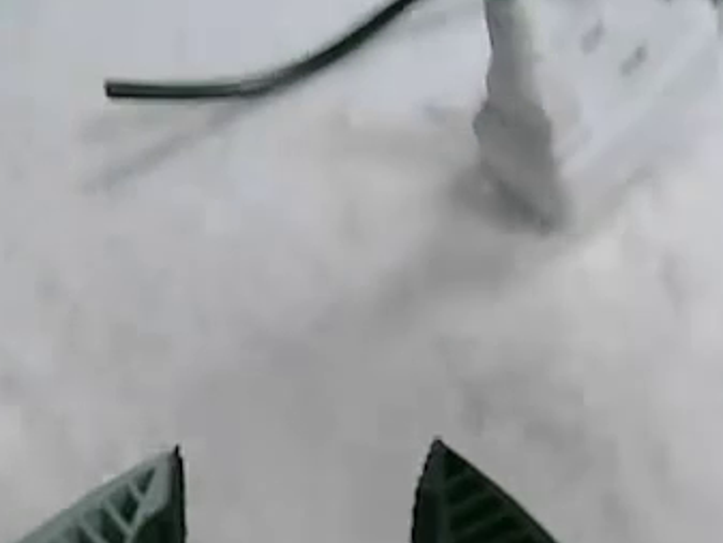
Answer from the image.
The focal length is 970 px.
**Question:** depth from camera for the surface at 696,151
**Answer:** 9.1 inches from the camera.

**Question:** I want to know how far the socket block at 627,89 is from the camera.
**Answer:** Around 8.2 inches.

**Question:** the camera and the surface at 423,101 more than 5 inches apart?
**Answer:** Yes

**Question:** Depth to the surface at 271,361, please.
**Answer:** Around 8.6 inches.

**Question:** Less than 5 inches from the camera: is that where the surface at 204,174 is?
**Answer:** No

